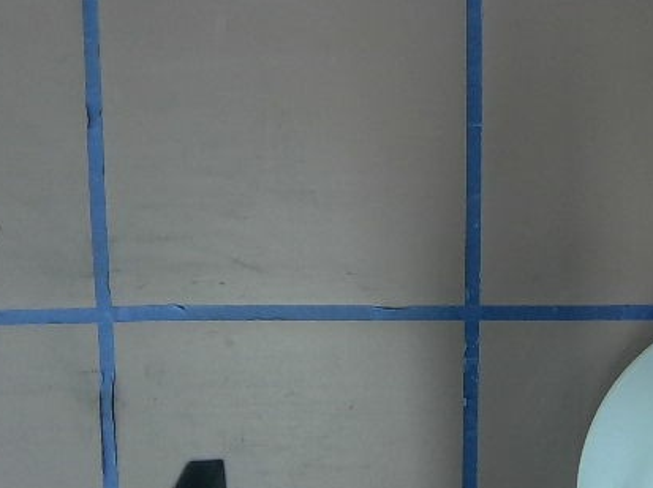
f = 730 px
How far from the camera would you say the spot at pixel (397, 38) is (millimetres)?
449
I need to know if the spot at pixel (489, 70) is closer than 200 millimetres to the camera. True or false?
False.
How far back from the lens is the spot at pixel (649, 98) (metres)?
0.440
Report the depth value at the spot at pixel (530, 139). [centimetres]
45.1
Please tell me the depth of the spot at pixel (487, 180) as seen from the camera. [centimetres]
45.7
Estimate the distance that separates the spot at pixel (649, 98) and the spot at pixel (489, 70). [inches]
4.0
